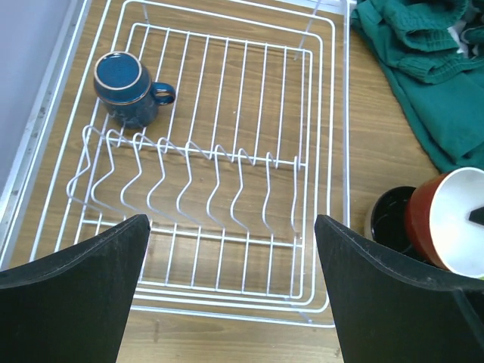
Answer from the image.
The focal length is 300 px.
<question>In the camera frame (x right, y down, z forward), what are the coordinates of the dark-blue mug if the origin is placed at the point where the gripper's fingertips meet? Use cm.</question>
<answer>[-12.0, -11.7, 18.2]</answer>
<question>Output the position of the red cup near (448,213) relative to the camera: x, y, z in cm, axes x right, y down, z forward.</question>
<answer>[24.6, 3.4, 35.3]</answer>
